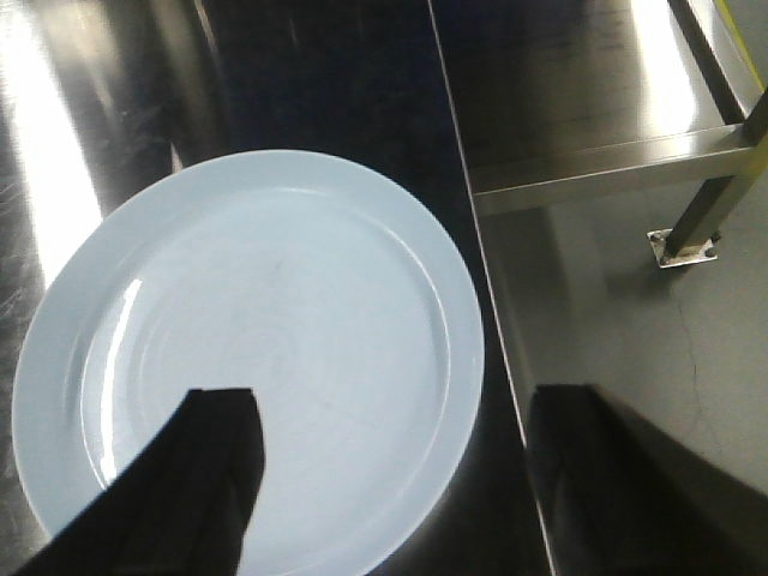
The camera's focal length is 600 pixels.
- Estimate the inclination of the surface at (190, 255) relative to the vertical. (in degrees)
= 85
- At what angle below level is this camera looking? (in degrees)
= 66
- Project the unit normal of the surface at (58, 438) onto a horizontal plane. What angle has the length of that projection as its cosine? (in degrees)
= 41
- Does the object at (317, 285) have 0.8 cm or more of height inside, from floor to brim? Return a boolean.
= true
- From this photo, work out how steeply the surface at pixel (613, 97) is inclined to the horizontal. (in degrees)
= 4
